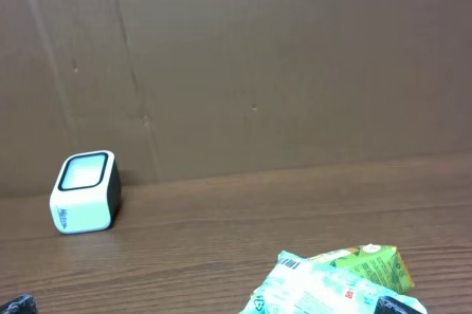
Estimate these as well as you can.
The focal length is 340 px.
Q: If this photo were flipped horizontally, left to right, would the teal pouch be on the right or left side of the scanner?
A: left
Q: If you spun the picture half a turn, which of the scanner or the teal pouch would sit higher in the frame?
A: the teal pouch
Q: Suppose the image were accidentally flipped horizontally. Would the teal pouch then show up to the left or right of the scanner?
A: left
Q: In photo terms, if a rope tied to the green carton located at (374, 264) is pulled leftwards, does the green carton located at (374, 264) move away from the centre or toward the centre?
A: toward the centre
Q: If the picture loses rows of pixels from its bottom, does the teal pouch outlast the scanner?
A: no
